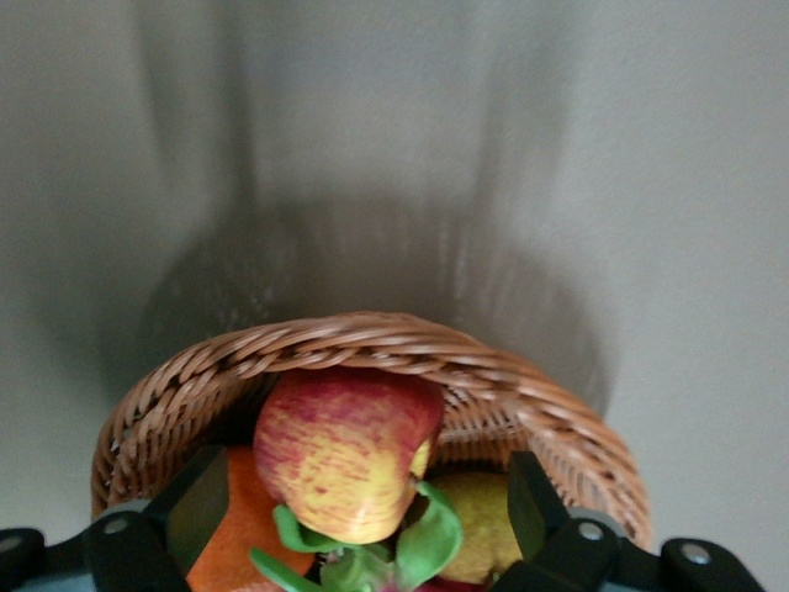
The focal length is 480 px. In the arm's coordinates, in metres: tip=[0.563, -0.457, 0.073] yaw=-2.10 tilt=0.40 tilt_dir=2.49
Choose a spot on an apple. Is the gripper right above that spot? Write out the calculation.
Apple: pixel (347, 452)
Spot straight below the gripper: (368, 482)
Error right in the picture: about -0.007 m
Error up in the picture: about 0.013 m
Picture right, in the arm's axes = (cos(yaw), sin(yaw)) = (cos(-2.10), sin(-2.10)) = (-0.505, -0.863)
Picture up, in the arm's axes = (-sin(yaw), cos(yaw)) = (0.863, -0.505)
Move = error right * picture right + error up * picture up = -0.007 * (-0.505, -0.863) + 0.013 * (0.863, -0.505) = (0.015, -0.001) m
Target = tip + move = (0.563, -0.457) + (0.015, -0.001) = (0.578, -0.458) m
Length of the move = sqrt(0.015^2 + (-0.001)^2) = 0.015 m
Lined up (within 0.02 m)? 0.015 < 0.02, so yes
